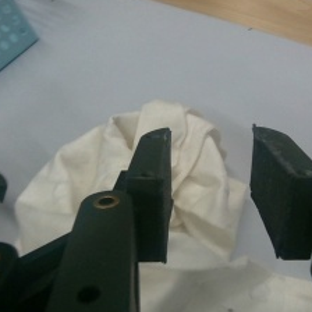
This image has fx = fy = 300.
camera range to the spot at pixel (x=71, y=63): 383 millimeters
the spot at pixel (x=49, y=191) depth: 208 millimeters
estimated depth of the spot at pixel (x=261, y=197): 95 millimeters
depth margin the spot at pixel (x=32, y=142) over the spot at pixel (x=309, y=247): 251 millimeters
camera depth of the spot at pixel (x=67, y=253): 60 millimeters
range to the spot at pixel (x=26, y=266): 66 millimeters
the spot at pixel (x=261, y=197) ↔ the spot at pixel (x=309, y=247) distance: 23 millimeters
